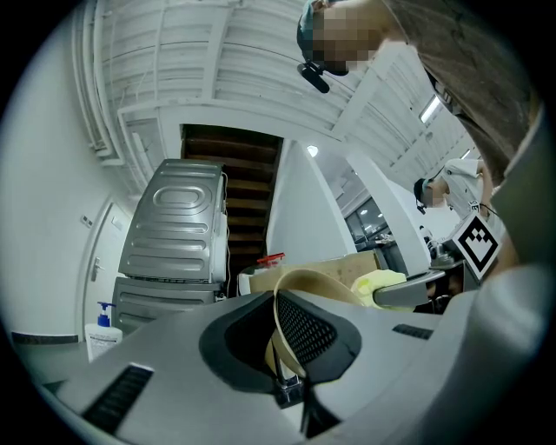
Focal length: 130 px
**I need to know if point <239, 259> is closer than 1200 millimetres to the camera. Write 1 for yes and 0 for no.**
0

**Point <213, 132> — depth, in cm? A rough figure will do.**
132

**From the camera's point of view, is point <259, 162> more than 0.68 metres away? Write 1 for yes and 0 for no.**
1

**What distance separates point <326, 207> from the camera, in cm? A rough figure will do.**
101

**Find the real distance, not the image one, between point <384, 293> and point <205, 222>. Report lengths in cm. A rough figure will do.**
72

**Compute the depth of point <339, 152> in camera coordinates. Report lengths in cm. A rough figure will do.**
167

